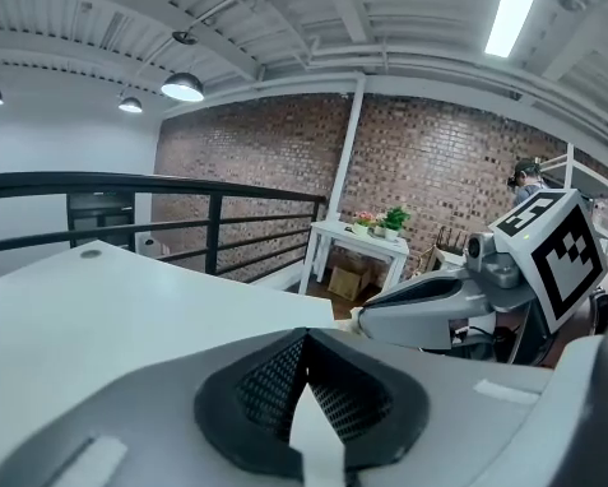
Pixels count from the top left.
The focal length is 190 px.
1. How far is the point at (255, 70) away from the point at (298, 245) (feet)?
The point at (255, 70) and the point at (298, 245) are 9.5 ft apart.
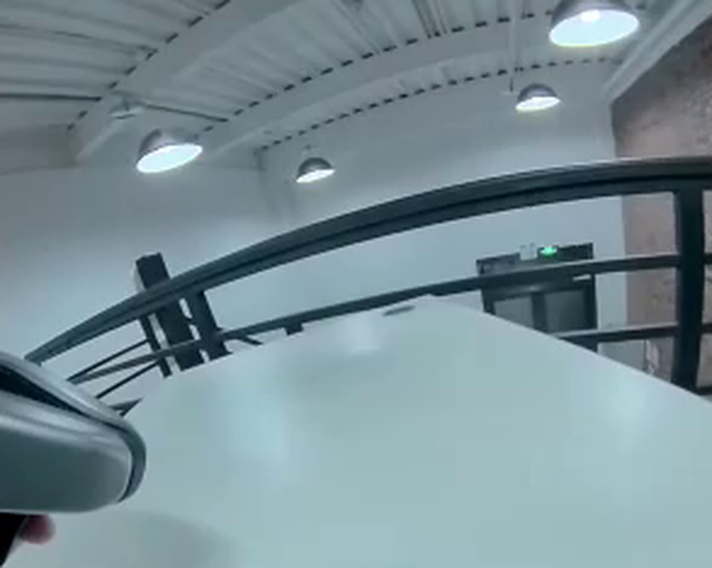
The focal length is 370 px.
2. How far is the point at (343, 387) away from the point at (654, 168) (feet)?
The point at (343, 387) and the point at (654, 168) are 2.7 ft apart.
